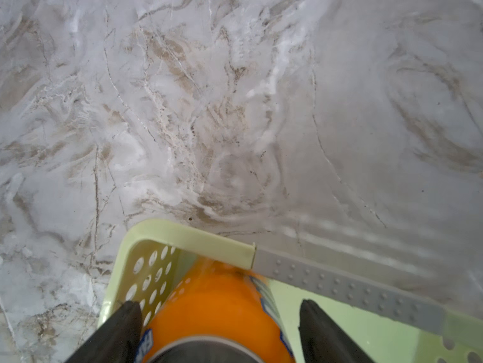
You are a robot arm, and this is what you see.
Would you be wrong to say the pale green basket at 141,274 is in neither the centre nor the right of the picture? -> No
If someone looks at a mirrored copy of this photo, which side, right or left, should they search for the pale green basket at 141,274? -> Right
